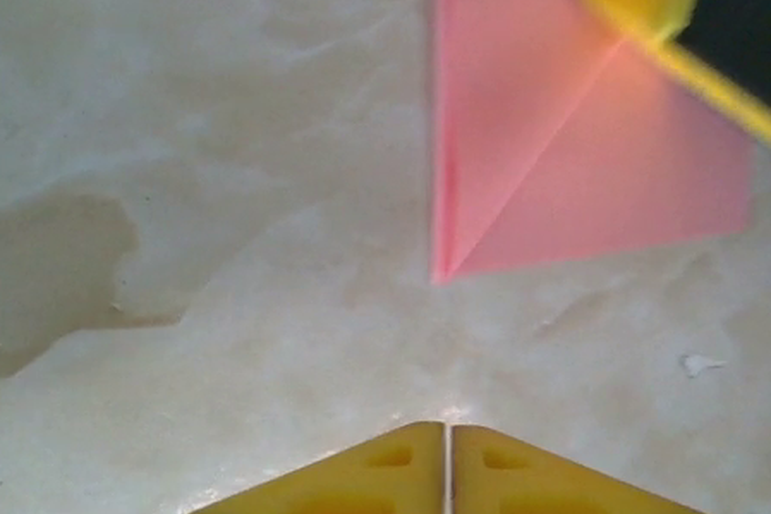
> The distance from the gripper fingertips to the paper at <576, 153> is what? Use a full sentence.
Right now, the paper at <576, 153> is 3.3 in from the gripper tips.
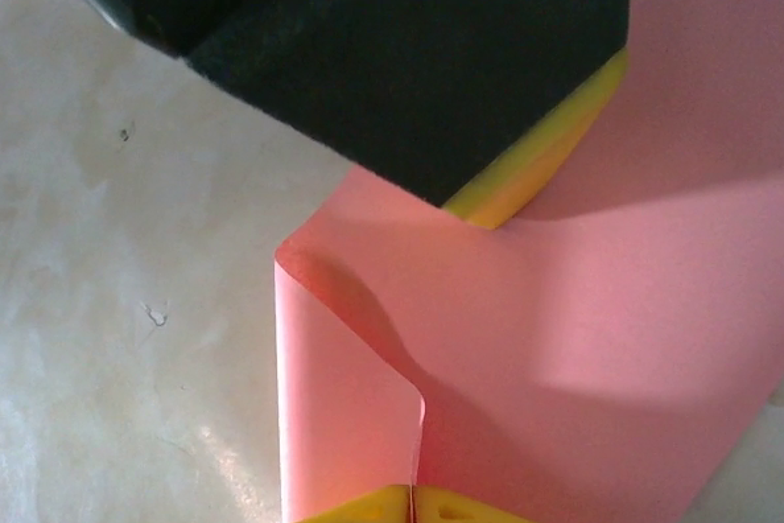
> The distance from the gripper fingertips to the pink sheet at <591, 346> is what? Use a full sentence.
Right now, the pink sheet at <591, 346> is 1.8 in from the gripper tips.
